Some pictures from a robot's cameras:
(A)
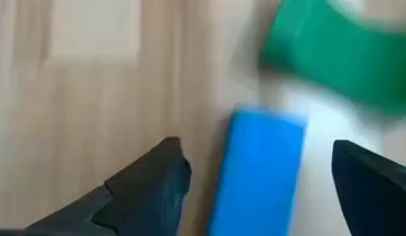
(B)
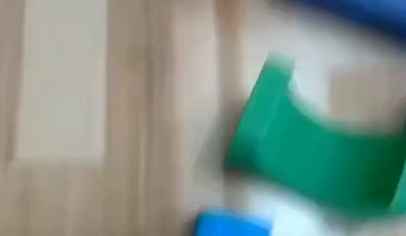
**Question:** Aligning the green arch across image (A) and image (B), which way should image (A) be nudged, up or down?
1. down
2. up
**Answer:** 1

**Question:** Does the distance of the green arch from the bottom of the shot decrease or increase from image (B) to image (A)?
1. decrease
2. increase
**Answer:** 2

